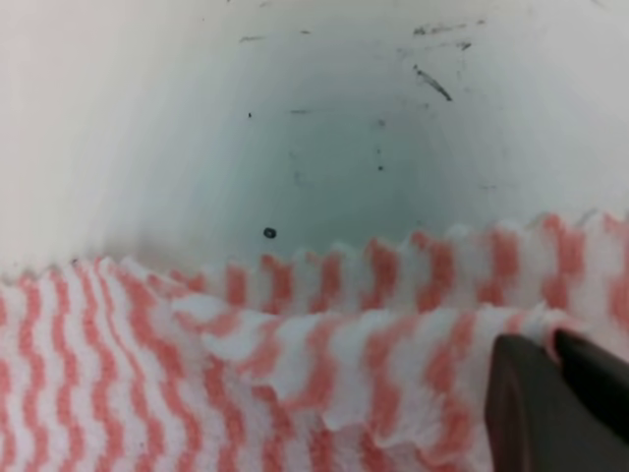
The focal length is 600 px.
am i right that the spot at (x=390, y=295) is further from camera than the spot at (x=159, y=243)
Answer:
No
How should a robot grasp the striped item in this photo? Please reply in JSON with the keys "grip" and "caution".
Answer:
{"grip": "pinch a raised fold or edge of the fabric", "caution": "lift slowly so that it does not slip or snag"}
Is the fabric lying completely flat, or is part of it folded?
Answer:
Part of the fabric is folded over on itself.
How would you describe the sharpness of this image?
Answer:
Somewhat soft and blurry
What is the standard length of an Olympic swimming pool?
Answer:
50 metres
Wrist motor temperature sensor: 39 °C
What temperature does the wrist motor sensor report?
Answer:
39 °C
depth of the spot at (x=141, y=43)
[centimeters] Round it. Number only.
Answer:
19
